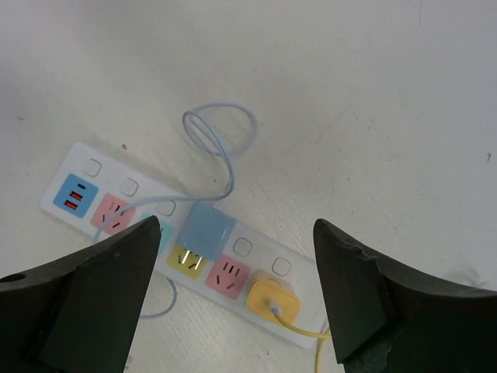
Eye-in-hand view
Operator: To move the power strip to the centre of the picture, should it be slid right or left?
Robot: right
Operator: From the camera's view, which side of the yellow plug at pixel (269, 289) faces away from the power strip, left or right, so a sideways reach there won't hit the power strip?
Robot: right
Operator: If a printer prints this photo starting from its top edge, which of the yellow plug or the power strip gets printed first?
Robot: the power strip
